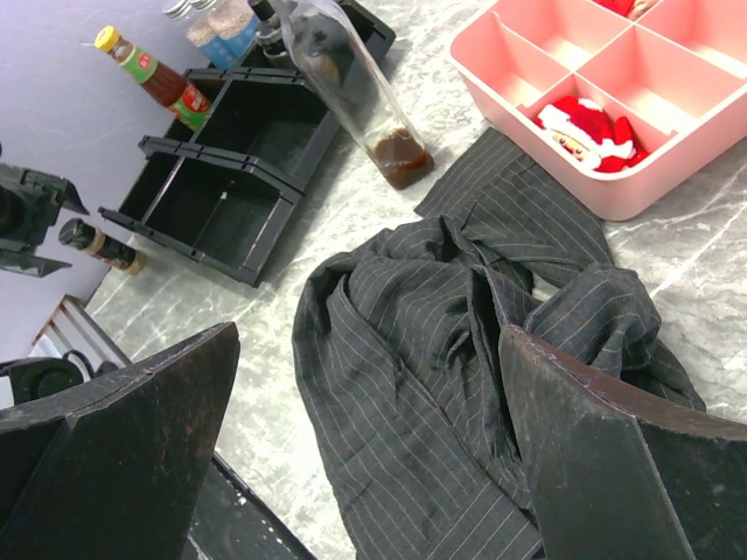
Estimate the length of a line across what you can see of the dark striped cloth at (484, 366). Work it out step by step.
Actual size ≈ 26.7 cm
Opposite edges: (334, 488), (613, 263)
Size in the image = √((613 - 334)² + (488 - 263)²) = 358 px
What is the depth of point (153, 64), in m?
0.61
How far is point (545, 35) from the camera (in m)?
0.47
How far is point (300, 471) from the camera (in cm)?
42.7
